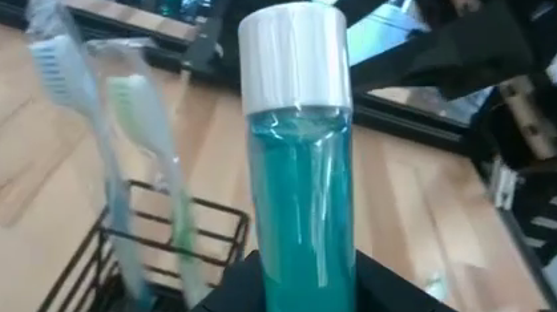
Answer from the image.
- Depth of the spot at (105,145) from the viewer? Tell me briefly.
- The spot at (105,145) appears at a camera distance of 181 millimetres.
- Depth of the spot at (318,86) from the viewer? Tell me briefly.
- The spot at (318,86) appears at a camera distance of 84 millimetres.
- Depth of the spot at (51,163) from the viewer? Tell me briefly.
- The spot at (51,163) appears at a camera distance of 370 millimetres.
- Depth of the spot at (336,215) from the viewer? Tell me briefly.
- The spot at (336,215) appears at a camera distance of 83 millimetres.
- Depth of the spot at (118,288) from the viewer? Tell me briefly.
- The spot at (118,288) appears at a camera distance of 272 millimetres.
